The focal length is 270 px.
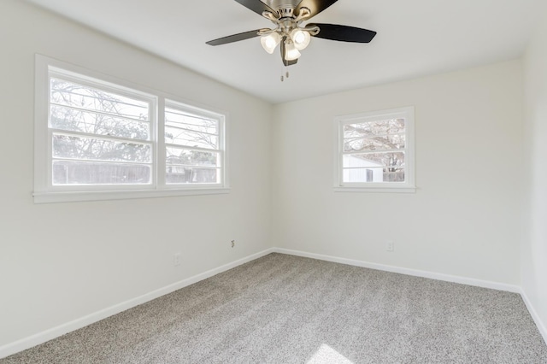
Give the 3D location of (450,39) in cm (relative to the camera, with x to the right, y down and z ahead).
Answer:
(163, -131, 250)

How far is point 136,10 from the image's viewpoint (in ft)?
6.86

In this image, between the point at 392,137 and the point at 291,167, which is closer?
the point at 392,137

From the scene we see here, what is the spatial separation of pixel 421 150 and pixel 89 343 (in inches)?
153

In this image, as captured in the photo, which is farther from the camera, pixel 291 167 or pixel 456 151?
pixel 291 167

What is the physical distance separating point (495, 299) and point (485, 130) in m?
1.81

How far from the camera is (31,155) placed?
204 centimetres

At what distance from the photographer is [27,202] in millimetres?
2025

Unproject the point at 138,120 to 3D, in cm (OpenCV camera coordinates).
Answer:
(-138, -62, 276)

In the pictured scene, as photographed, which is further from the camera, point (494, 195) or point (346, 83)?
point (346, 83)

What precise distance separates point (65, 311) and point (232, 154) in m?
2.49

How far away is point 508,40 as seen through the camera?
8.29 feet

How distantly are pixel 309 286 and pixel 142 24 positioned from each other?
3078 mm

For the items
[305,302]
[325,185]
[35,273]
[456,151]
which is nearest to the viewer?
[35,273]

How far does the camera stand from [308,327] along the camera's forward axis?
2279 mm

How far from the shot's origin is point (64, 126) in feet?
7.36

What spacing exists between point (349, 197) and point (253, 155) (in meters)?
1.60

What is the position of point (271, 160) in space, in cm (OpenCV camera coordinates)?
(-4, -37, 468)

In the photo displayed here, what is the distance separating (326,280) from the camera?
3330 mm

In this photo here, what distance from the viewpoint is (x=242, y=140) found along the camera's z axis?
13.3 ft

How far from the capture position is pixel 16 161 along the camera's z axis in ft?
6.48

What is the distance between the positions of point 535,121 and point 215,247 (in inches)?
142

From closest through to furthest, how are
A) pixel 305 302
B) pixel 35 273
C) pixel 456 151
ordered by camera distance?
1. pixel 35 273
2. pixel 305 302
3. pixel 456 151
